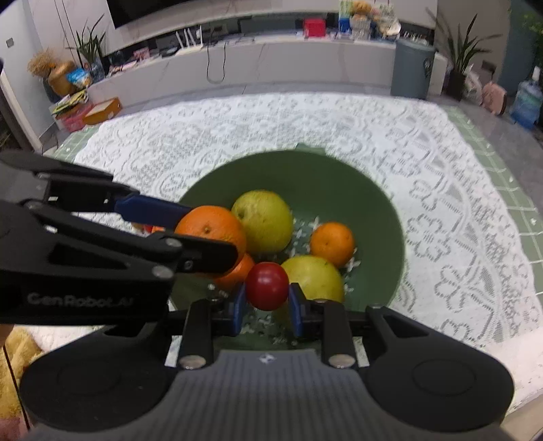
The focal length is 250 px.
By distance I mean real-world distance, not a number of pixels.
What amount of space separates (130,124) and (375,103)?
57.7 centimetres

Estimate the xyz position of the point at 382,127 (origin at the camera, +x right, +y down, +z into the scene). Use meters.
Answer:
(0.211, -0.185, 0.404)

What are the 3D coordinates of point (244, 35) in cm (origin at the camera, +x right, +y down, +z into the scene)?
(-16.8, -141.1, 146.7)

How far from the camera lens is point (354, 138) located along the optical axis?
1.259ft

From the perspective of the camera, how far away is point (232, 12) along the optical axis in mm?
1297

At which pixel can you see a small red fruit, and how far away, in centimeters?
(267,287), 14.2 centimeters

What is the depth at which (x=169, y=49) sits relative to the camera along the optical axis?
149.2 centimetres

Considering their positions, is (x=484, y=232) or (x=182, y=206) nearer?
(x=182, y=206)

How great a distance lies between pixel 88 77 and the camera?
58.51 inches

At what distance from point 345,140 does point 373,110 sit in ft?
0.463

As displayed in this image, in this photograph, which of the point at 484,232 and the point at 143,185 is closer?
the point at 484,232

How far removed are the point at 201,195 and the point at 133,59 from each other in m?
2.175

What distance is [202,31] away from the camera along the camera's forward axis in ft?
4.555

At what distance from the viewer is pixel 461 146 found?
36.1cm

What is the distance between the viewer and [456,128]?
0.398 metres

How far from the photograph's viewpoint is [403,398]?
0.037 metres

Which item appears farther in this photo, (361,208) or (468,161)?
(468,161)

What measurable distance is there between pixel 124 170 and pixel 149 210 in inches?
13.36
